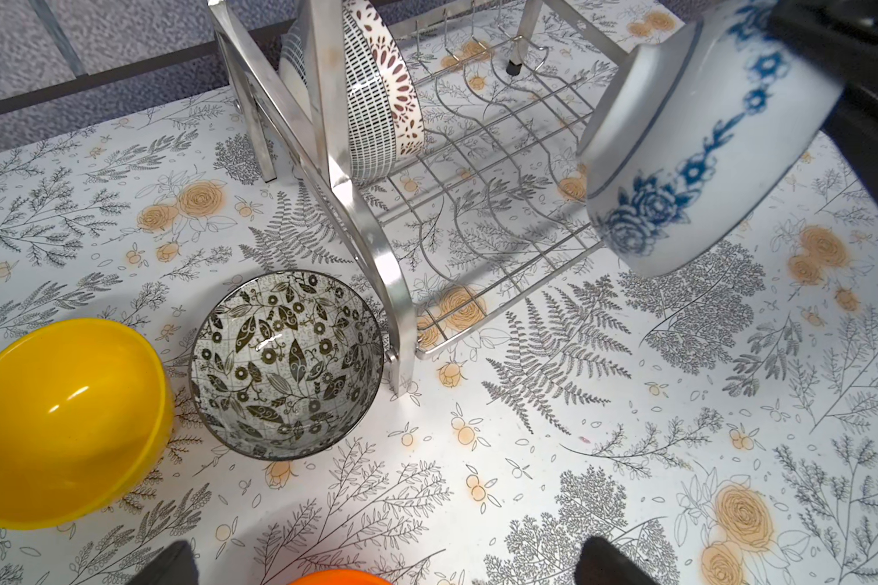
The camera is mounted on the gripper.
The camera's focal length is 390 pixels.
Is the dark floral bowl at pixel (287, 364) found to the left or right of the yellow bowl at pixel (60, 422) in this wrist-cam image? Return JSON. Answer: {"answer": "right"}
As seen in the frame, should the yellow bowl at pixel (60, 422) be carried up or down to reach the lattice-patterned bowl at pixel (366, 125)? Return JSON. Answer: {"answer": "up"}
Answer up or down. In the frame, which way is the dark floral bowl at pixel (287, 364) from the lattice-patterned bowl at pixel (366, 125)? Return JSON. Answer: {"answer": "down"}
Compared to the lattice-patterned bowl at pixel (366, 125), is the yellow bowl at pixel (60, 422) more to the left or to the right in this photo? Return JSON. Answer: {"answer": "left"}
